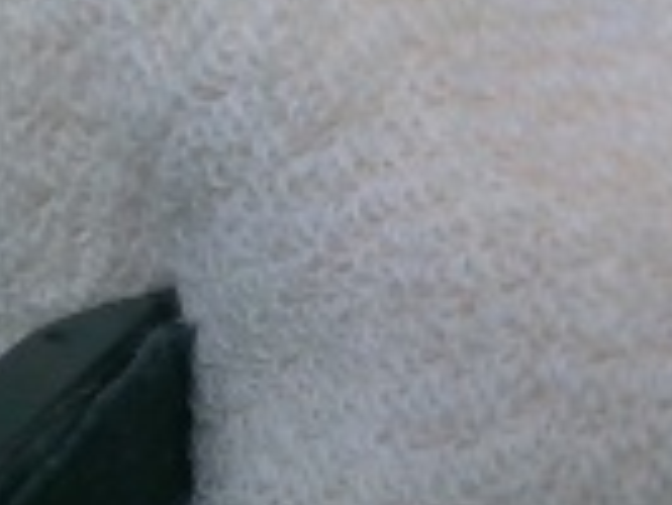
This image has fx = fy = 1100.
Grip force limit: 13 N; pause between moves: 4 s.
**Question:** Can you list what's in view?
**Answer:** A pale textured fabric-like surface and a dark gripper tip.

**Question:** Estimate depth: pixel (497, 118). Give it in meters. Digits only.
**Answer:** 0.084

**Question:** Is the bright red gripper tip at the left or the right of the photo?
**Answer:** It's at the left, but it's dark, not red.

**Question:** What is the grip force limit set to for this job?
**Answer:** 13 N

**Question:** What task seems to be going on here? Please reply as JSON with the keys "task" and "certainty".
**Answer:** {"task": "unclear; possibly handling or moving over a pale, fuzzy fabric-like surface", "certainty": "low"}

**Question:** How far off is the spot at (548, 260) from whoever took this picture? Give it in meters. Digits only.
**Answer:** 0.080

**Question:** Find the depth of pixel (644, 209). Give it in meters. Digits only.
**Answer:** 0.080

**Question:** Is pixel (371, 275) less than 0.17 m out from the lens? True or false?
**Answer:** True

